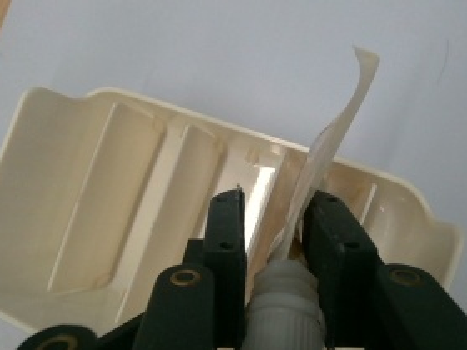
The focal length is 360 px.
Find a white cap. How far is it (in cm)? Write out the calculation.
Pixel: (281, 332)
Endpoints: (247, 330), (322, 330)
Span in the image = 322 − 247 = 75 px
Real span ≈ 1.7 cm
Distance from the camera = focal length × real span / span in the image = 360 × 1.7 / 75 = 8.2 cm
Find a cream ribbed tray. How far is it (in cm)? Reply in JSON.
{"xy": [90, 207], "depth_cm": 22.6}
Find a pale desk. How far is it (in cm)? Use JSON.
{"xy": [464, 100], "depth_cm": 23.2}
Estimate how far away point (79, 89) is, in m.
0.293
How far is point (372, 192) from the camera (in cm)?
18.4
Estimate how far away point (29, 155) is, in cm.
21.0
